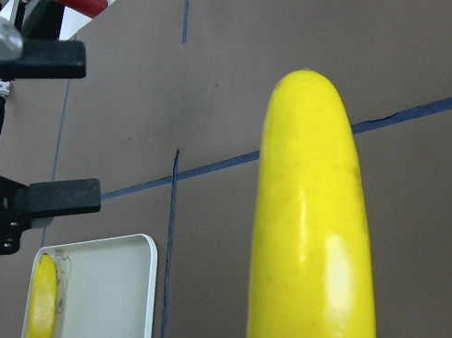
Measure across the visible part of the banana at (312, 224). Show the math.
Physical span ≈ 3.7 cm
Opposite edges: (254, 224), (366, 224)
Apparent span = 366 - 254 = 112 px
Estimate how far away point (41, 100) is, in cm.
98.6
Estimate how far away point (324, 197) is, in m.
0.135
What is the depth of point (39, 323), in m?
0.660
